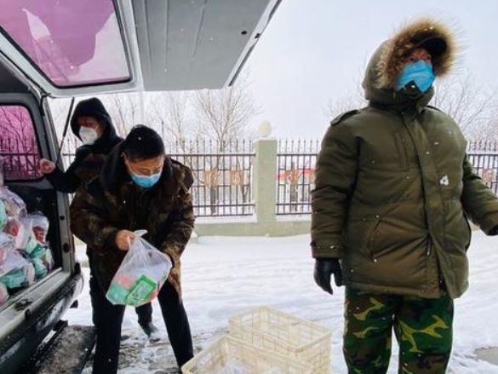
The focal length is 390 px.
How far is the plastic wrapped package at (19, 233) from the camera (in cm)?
252.3
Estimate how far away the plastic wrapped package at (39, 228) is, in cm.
281.6
